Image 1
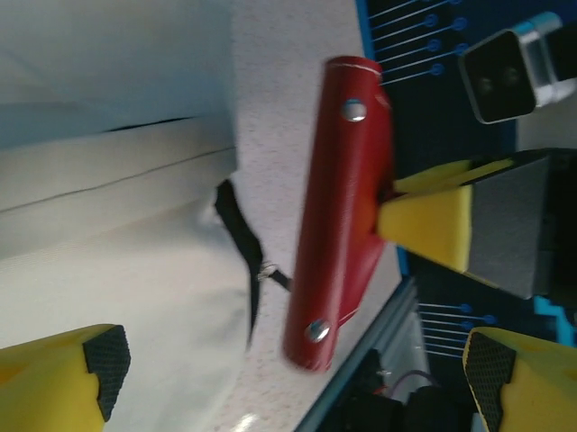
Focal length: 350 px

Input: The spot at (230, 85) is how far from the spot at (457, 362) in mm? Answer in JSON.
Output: {"value_mm": 667}
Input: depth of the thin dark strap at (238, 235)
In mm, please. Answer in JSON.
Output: {"value_mm": 238}
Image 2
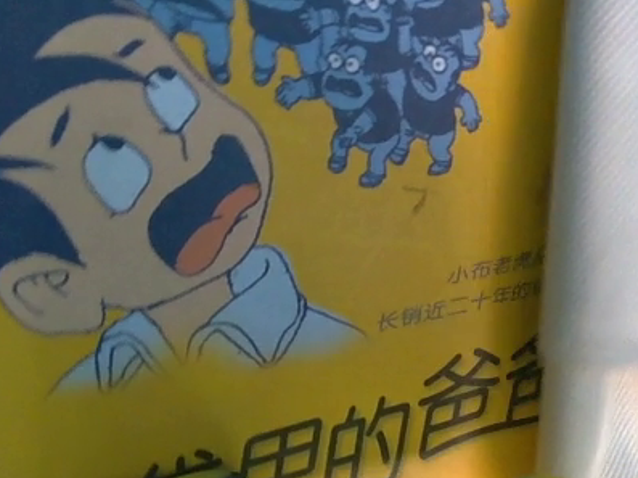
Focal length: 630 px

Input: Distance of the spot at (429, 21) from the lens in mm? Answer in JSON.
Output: {"value_mm": 90}
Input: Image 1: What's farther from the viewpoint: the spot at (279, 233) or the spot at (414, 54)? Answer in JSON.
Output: {"value": "spot at (414, 54)"}
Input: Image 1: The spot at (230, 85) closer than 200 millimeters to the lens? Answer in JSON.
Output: {"value": false}
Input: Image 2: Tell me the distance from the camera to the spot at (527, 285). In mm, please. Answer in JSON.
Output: {"value_mm": 101}
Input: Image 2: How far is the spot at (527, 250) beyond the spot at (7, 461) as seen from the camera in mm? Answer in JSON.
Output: {"value_mm": 20}
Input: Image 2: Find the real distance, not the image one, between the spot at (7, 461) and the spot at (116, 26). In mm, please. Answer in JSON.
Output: {"value_mm": 56}
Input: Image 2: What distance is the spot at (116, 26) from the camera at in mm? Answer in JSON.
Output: {"value_mm": 78}
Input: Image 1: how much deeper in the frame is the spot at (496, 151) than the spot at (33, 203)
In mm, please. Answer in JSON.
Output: {"value_mm": 432}
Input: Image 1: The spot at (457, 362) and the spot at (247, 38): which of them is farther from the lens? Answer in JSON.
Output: {"value": "spot at (457, 362)"}
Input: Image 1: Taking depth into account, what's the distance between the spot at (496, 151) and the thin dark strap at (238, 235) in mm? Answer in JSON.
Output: {"value_mm": 488}
